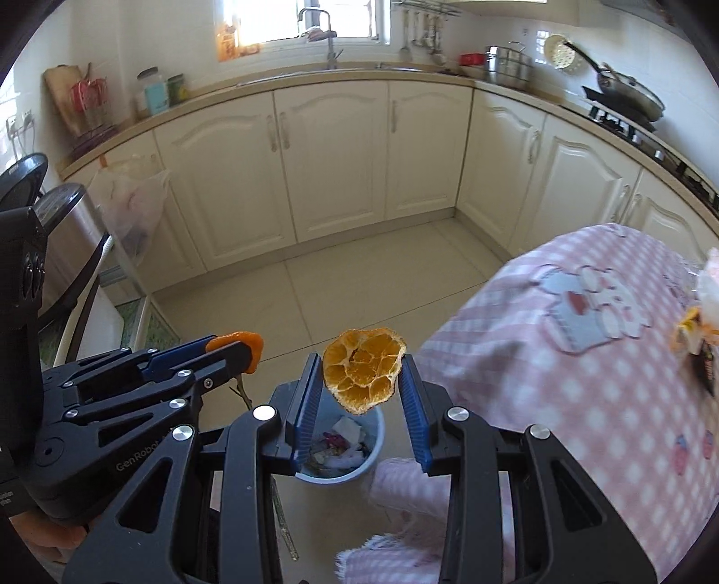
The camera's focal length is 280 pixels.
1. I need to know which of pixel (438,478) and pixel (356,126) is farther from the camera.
pixel (356,126)
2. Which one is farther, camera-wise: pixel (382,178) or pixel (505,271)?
pixel (382,178)
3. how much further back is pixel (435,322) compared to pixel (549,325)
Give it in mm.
~865mm
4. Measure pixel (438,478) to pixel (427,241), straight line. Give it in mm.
~1264mm
